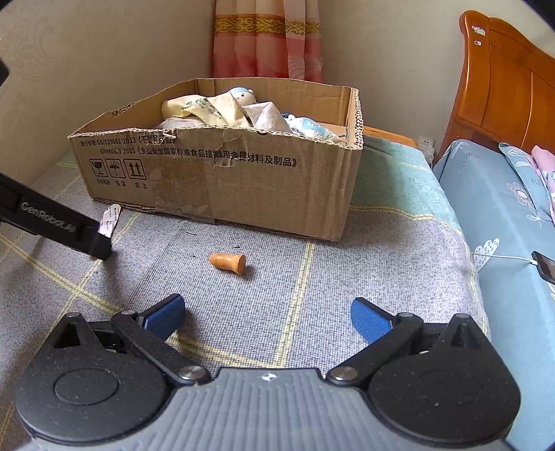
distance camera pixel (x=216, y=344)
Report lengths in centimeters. approx. 13.4 cm
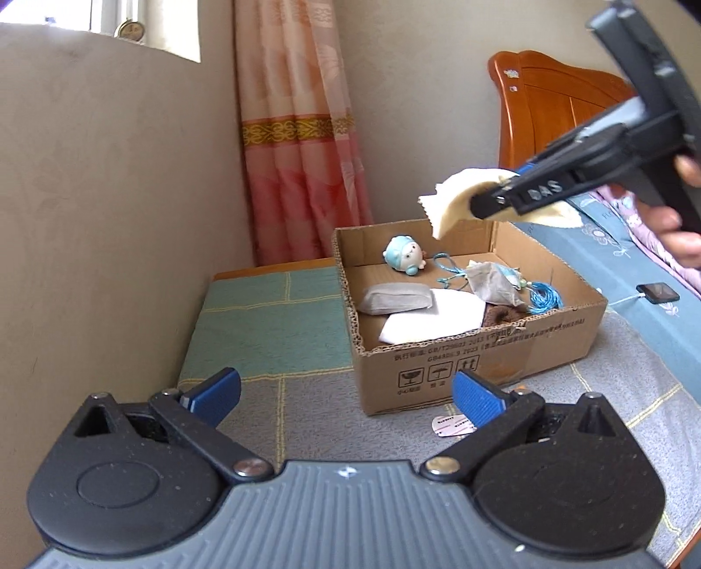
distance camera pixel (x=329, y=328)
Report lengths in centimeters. approx. 36.3 cm
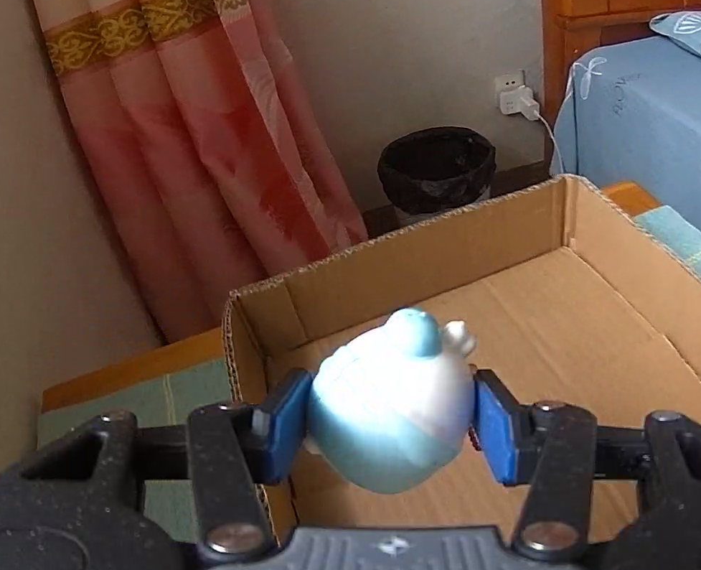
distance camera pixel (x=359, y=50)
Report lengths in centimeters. approx. 104.9 cm
